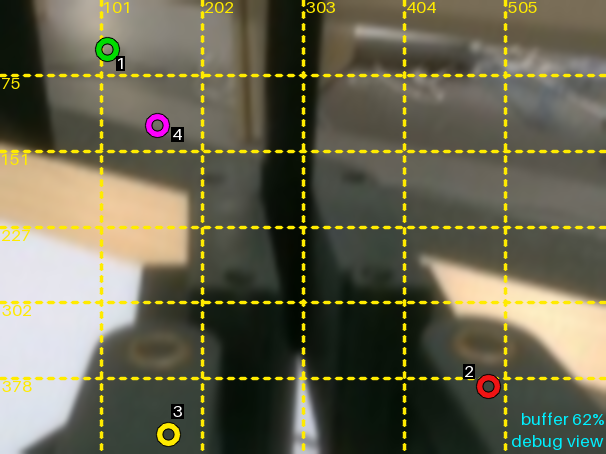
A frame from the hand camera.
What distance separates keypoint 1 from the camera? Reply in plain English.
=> It's roughly 91.0 inches from the lens.
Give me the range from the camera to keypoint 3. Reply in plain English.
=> 2.4 inches.
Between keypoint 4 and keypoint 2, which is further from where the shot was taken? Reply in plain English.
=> It's keypoint 4.
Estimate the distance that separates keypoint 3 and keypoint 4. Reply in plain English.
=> Approximately 74.4 inches.
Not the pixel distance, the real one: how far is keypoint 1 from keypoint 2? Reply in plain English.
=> Around 94.1 inches, point to point.
